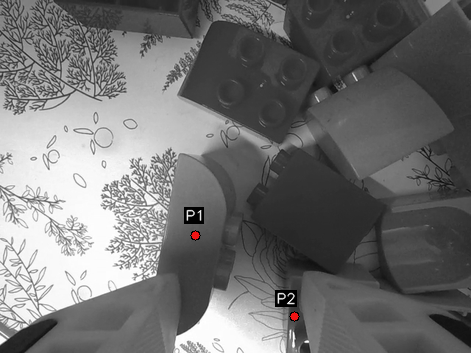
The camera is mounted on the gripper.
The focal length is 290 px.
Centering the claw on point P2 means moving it 0.8 in right and 0.7 in down.
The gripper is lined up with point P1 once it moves 0.6 in left and 0.6 in up.
